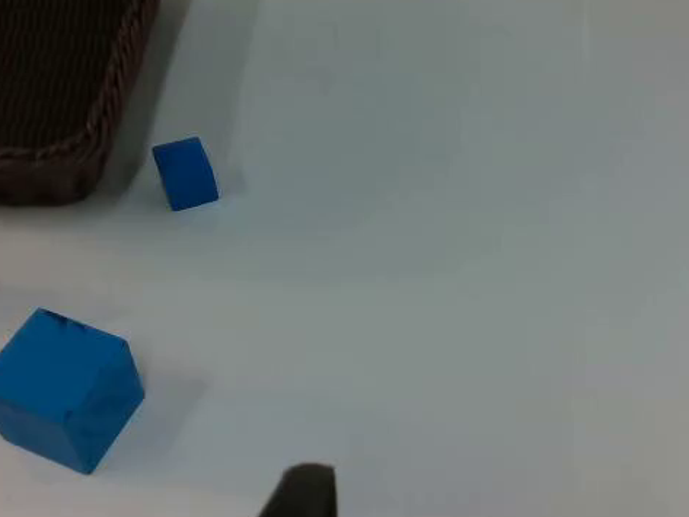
> Nearer to camera: the spot at pixel column 364, row 415, or the spot at pixel column 519, row 150?
(A) the spot at pixel column 364, row 415
(B) the spot at pixel column 519, row 150
A
> Nearer to camera: the spot at pixel column 216, row 13, or the spot at pixel column 491, row 478?
(A) the spot at pixel column 491, row 478
(B) the spot at pixel column 216, row 13
A
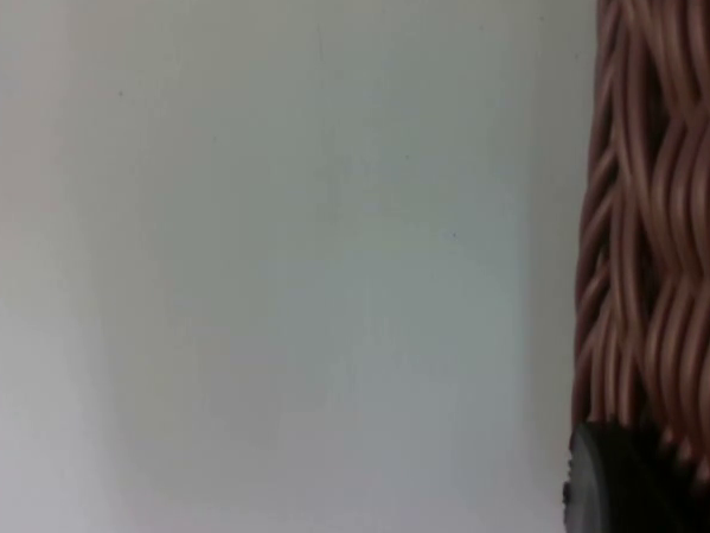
> Nearer to camera: the spot at pixel column 13, row 325, or the spot at pixel column 536, row 443?
(A) the spot at pixel column 536, row 443
(B) the spot at pixel column 13, row 325
B
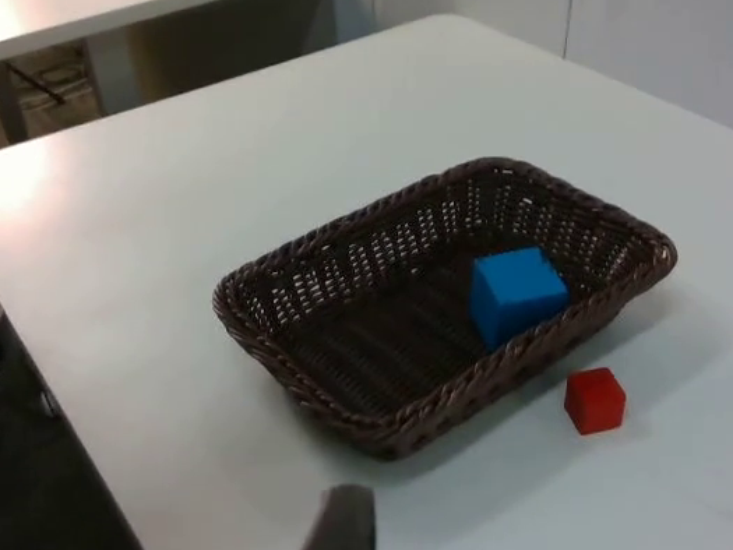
> Nearer to camera: the spot at pixel column 131, row 306, or the spot at pixel column 131, row 97?
(A) the spot at pixel column 131, row 306
(B) the spot at pixel column 131, row 97
A
